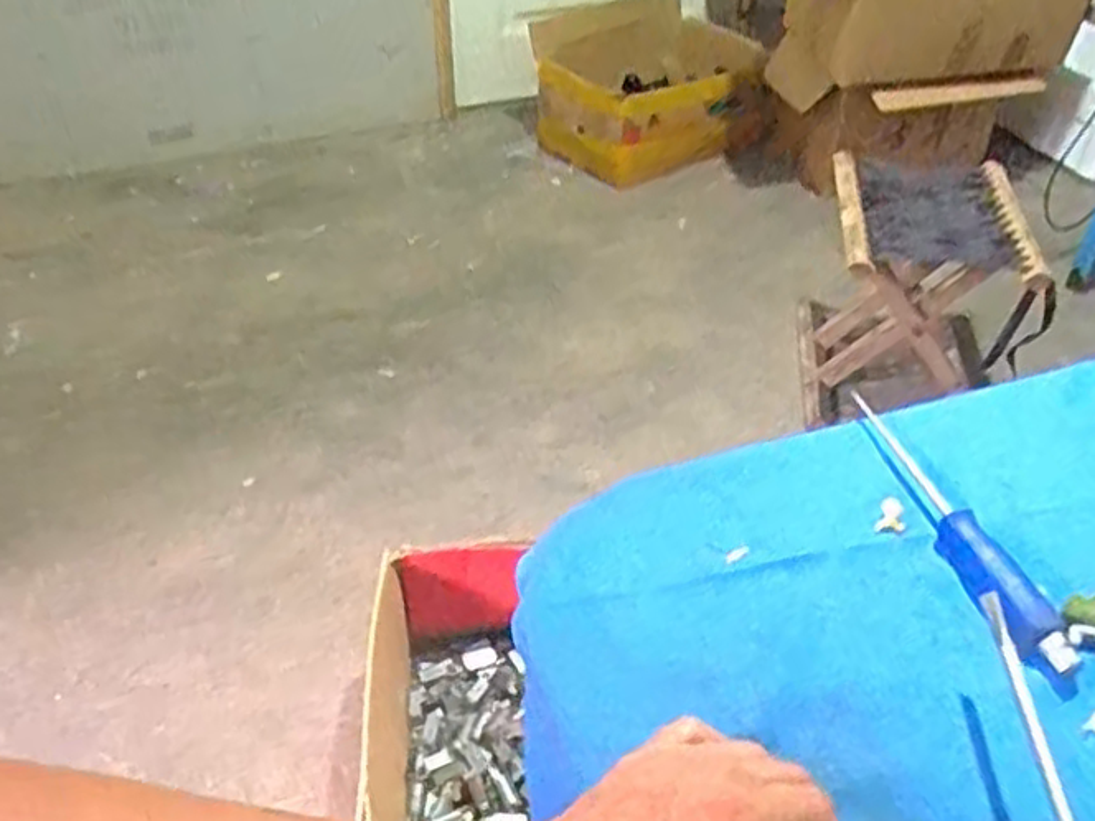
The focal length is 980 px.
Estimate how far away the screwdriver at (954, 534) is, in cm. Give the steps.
Opposite edges: (850, 388), (1071, 673)
Actual size parallel to the image plane ≈ 17.8 cm
Size in pixels = √((1071 - 850)² + (673 - 388)²) = 361 px
Distance = focal length × actual size / size in pixels = 980 × 17.8 / 361 = 48.3 cm
